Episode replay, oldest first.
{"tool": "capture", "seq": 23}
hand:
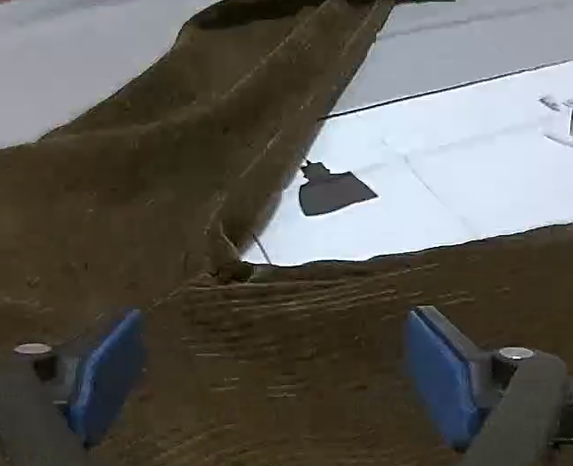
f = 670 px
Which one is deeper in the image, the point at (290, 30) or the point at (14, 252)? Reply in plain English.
My answer is the point at (290, 30).
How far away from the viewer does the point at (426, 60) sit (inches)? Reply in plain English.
Maybe 24.9 in.
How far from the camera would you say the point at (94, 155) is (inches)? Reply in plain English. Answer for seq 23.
Roughly 19.0 in from the viewpoint.
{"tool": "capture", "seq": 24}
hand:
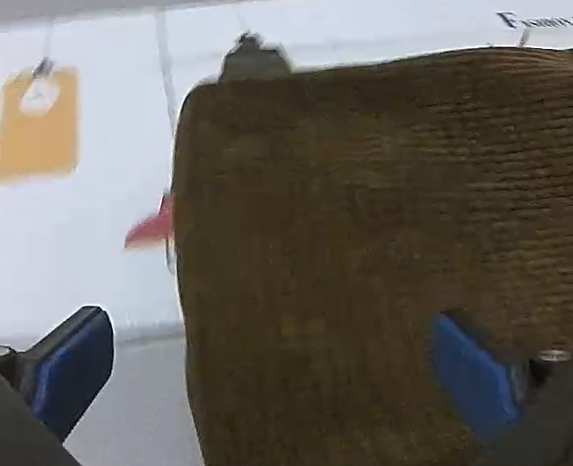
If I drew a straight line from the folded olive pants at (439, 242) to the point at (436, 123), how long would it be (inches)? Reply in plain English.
It comes to 3.2 in.
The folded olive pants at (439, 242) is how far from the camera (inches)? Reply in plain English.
12.4 in from the camera.
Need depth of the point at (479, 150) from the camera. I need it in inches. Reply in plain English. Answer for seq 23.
It's 19.9 in away.
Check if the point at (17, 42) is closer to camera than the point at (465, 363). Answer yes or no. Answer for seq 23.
no
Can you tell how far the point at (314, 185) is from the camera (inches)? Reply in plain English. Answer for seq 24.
12.7 in, roughly.
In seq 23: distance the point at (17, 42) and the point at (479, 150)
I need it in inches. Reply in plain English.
Looks like 20.9 in.
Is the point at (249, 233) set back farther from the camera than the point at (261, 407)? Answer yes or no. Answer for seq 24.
yes
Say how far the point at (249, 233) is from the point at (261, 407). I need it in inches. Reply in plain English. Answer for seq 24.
Best guess: 3.3 in.
